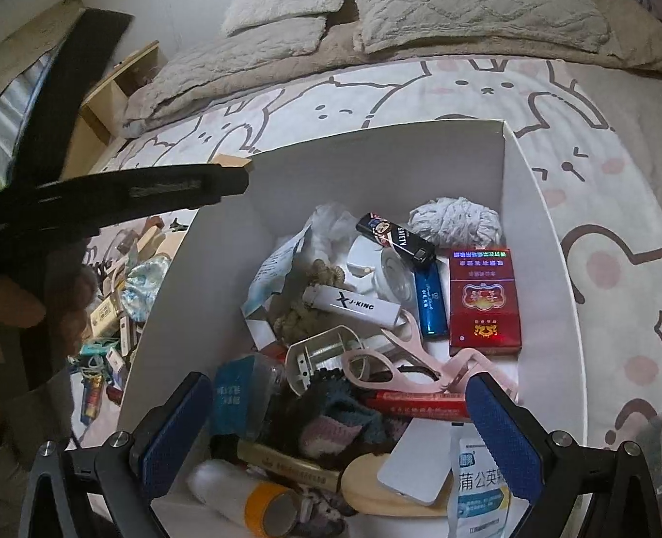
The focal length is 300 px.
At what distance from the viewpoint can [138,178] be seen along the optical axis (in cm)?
8.9

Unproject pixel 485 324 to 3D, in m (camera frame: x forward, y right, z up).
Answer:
(0.196, 0.113, -0.040)

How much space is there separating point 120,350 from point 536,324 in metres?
0.47

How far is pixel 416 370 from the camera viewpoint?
0.685 ft

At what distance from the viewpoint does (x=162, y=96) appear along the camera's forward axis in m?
0.76

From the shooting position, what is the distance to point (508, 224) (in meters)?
0.22

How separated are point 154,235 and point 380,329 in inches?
16.50

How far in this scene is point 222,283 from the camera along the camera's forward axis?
10.61 inches

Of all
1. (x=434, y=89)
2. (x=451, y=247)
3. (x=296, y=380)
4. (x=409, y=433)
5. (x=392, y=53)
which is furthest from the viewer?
(x=392, y=53)

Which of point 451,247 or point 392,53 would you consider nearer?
point 451,247

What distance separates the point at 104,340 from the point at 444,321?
45.1 cm

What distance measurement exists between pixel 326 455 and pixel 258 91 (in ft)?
2.70

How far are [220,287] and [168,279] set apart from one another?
0.207 ft

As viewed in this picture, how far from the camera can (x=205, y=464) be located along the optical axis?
18.2cm

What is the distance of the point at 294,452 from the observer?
17.9 cm

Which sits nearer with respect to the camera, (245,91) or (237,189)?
(237,189)

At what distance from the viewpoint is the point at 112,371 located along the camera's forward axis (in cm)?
33.1

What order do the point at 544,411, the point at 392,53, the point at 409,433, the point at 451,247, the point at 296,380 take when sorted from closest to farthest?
the point at 544,411 < the point at 409,433 < the point at 296,380 < the point at 451,247 < the point at 392,53

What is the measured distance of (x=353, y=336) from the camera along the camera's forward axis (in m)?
0.23

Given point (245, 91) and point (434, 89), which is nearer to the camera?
point (434, 89)

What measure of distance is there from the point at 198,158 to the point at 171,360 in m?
0.52

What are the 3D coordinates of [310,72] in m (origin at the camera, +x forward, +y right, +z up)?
(0.648, -0.056, 0.503)

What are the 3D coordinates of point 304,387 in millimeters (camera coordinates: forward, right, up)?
(215, -21, -90)
